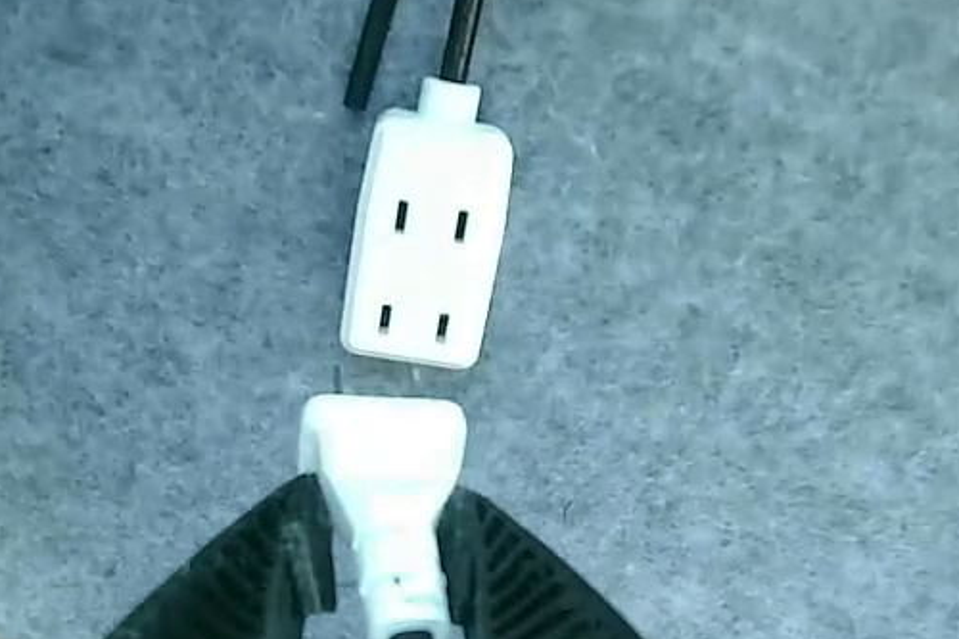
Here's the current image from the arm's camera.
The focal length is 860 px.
Can you estimate how wide the white connector located at <434, 189> actually is? Write numbers in words.

Three centimetres.

Estimate the camera's range to the white connector located at <434, 189>. Write numbers in words.

Seventeen centimetres.

